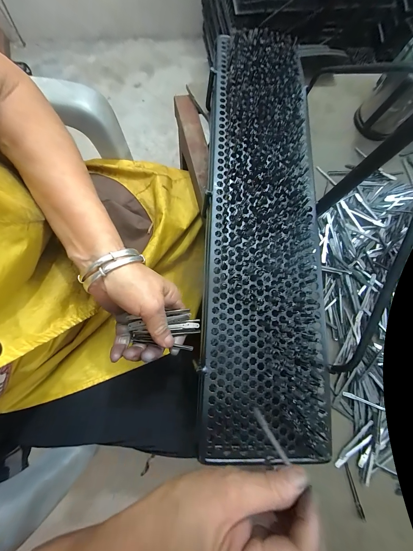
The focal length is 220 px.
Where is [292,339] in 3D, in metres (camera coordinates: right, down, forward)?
(0.099, 0.074, 0.247)

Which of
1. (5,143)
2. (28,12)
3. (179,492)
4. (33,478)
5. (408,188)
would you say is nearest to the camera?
(179,492)

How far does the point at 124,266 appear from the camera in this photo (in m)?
0.196

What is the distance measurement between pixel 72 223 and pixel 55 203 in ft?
0.084

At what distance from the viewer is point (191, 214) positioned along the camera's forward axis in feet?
1.282

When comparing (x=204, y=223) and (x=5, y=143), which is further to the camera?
(x=204, y=223)

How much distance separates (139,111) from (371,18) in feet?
2.887

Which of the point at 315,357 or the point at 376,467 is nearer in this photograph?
the point at 315,357

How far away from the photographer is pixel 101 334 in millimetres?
317

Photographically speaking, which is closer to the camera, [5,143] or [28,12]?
[5,143]

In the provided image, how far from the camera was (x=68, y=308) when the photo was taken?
10.02 inches

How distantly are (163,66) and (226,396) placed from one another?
1.356 metres

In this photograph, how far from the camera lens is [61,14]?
0.961 meters

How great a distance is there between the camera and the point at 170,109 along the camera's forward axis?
0.990 meters

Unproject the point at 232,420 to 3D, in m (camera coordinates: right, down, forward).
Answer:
(0.027, 0.153, 0.227)

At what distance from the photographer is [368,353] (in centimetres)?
30.2

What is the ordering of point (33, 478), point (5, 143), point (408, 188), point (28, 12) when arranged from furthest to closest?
point (28, 12)
point (408, 188)
point (33, 478)
point (5, 143)

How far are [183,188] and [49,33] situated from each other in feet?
4.330

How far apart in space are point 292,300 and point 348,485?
9.85 inches

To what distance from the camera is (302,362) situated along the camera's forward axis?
24.2 centimetres

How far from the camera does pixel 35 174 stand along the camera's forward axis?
0.199 meters

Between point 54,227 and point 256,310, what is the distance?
0.746ft

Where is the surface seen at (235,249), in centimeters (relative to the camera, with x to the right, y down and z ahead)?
(3.6, -3.3, 26.8)
